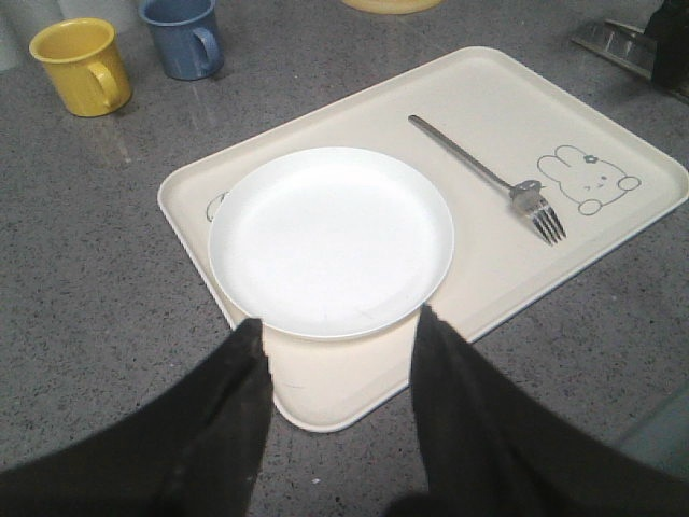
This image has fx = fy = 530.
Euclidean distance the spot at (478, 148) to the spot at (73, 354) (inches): 14.2
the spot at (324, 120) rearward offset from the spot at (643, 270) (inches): 4.8
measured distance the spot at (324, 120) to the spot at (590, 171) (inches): 9.5
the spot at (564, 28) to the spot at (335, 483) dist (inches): 21.3
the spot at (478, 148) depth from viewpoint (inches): 18.7
